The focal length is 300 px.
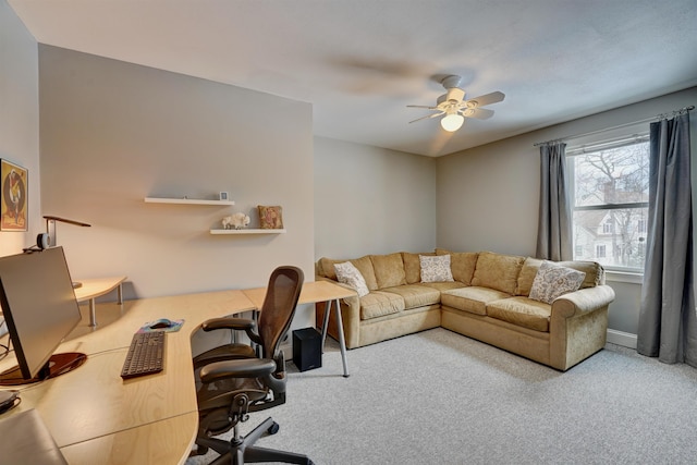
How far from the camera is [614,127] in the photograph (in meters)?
3.20

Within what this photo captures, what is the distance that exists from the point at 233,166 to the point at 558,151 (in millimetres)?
3740

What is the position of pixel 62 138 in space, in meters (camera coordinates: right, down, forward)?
(-2.03, -0.67, 2.11)

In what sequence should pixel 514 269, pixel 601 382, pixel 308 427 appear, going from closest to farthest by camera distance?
pixel 308 427, pixel 601 382, pixel 514 269

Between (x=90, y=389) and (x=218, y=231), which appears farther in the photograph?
(x=218, y=231)

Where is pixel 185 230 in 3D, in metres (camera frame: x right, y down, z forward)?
(-1.38, -0.02, 2.51)

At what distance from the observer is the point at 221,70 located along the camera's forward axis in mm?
2395

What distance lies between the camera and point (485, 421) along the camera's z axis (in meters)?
2.02

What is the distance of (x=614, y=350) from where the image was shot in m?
3.10

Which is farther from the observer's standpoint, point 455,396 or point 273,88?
point 273,88

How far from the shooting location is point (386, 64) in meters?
2.28

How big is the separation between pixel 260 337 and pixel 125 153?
1.79m

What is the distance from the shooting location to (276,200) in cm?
289

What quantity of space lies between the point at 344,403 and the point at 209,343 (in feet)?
4.13

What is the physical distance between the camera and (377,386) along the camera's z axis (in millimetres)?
2473

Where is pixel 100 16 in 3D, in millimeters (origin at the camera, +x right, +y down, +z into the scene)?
(-1494, -1300, 1788)

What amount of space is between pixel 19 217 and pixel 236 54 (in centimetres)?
169

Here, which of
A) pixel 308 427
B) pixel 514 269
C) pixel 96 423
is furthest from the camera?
pixel 514 269

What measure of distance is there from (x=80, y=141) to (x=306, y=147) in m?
1.77

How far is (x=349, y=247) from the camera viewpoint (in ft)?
14.4

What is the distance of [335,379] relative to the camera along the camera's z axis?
2.57 meters

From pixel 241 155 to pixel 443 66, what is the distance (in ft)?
6.13
